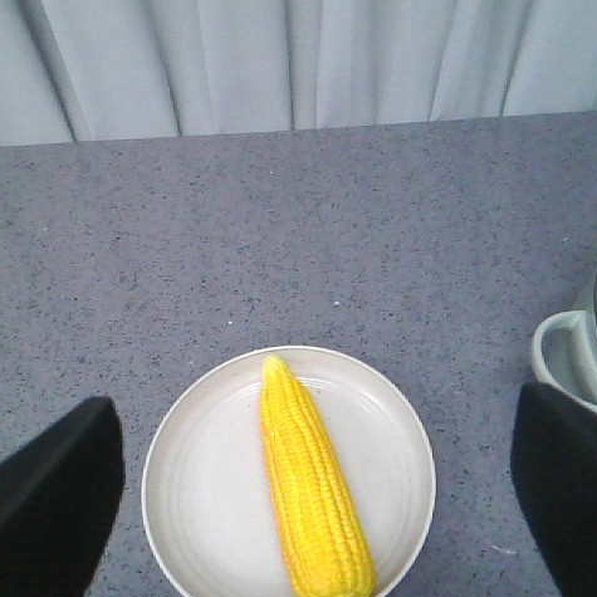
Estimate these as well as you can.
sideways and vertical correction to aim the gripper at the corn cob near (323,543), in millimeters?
7 mm right / 204 mm down

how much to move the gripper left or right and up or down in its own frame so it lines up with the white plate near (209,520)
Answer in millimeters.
68 mm left / 234 mm down

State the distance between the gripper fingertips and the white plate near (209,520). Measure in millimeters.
333 mm

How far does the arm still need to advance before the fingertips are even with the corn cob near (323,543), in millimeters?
177 mm

